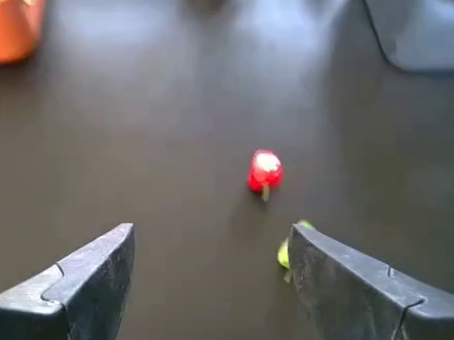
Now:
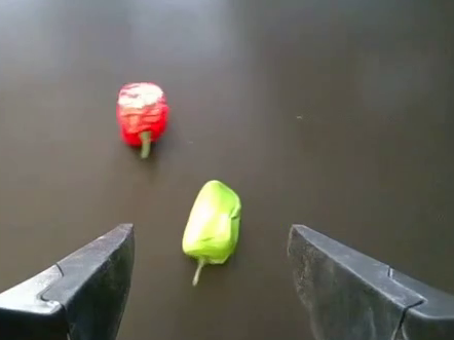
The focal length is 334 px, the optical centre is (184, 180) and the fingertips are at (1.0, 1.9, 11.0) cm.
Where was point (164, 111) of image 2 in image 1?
[280, 172]
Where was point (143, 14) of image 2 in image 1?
[270, 104]
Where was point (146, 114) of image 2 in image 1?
[270, 173]
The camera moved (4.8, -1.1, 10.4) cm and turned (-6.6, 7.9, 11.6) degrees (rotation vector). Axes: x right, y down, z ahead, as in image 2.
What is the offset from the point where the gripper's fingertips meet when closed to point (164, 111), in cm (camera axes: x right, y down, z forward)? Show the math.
Match in image 1: (280, 172)
Lens distortion: small
Corrected for the turn = (280, 172) rotated by (6.6, -7.9, -11.6) degrees = (226, 120)
Parallax in x = 226 − 164 = 62 px
Pixels from centre = 226 − 184 = 42 px
Depth = (focal length × move right − pixels from centre × move ahead) / parallax = (334 × 4.8 − 42 × 10.4) / 62 = (1603.2 − 436.8) / 62 = 1166.4 / 62 = 18.8 cm
Right of the camera = (x − centre x) × depth / focal length = (164 − 184) × 18.8 / 334 = -1.1 cm
Down from the camera = (y − centre y) × depth / focal length = (111 − 180) × 18.8 / 334 = -3.9 cm
From the fingertips = (right, down, depth) − fingertips = (-1.1, -3.9, 18.8) − (1.0, 1.9, 11.0) = (-2.1, -5.8, 7.8) cm
Would the fingertips close on that exact spot? no
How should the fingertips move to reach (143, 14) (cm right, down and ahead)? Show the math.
Match in image 1: (270, 104)
Lens distortion: small
Corrected for the turn = (270, 104) rotated by (6.6, -7.9, -11.6) degrees = (204, 53)
Parallax in x = 204 − 143 = 61 px
Pixels from centre = 204 − 184 = 20 px
Depth = (focal length × move right − pixels from centre × move ahead) / parallax = (334 × 4.8 − 20 × 10.4) / 61 = (1603.2 − 208) / 61 = 1395.2 / 61 = 22.9 cm
Right of the camera = (x − centre x) × depth / focal length = (143 − 184) × 22.9 / 334 = -2.8 cm
Down from the camera = (y − centre y) × depth / focal length = (14 − 180) × 22.9 / 334 = -11.4 cm
From the fingertips = (right, down, depth) − fingertips = (-2.8, -11.4, 22.9) − (1.0, 1.9, 11.0) = (-3.8, -13.3, 11.9) cm
Would the fingertips close on that exact spot? no
